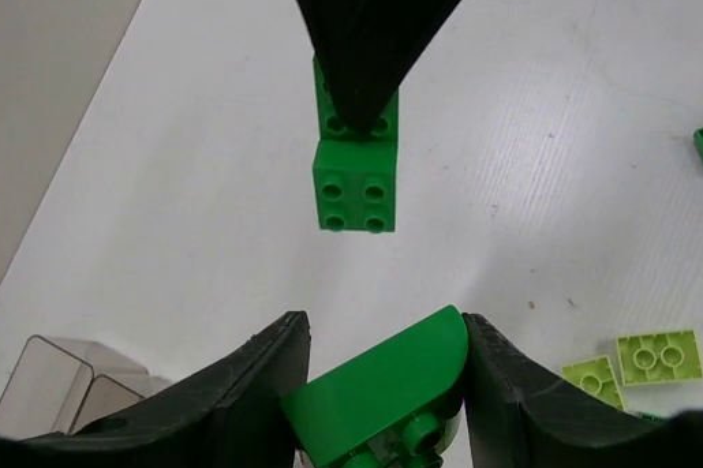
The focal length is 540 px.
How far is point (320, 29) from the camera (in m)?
0.170
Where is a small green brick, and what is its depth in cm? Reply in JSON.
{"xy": [354, 172], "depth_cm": 19.0}
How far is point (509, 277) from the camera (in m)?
0.387
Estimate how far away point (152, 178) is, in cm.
50.0
